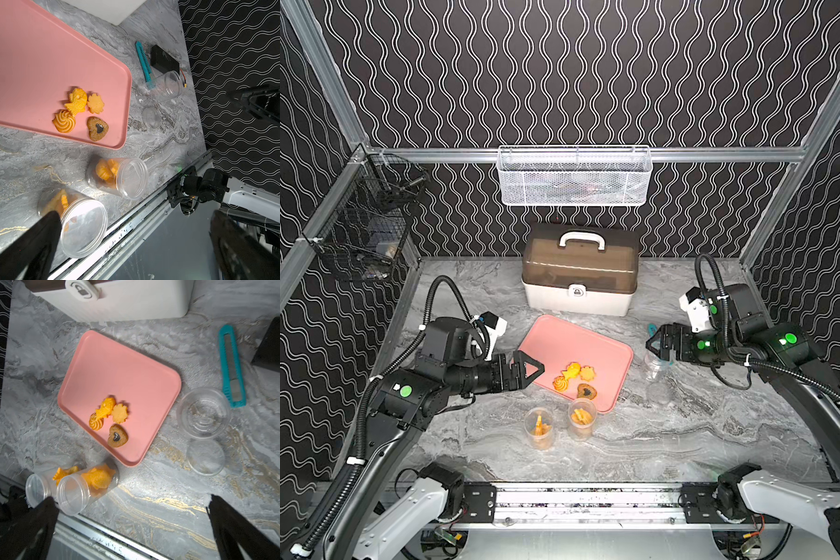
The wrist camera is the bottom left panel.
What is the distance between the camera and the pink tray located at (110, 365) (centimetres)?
39.2 cm or so.
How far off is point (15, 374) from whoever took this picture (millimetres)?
560 mm or so.
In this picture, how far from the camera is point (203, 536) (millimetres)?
Roughly 301 mm from the viewpoint.
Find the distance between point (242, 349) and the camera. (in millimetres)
284 mm.
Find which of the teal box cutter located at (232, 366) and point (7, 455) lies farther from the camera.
Probably point (7, 455).
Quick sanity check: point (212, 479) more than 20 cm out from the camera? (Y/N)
Y.
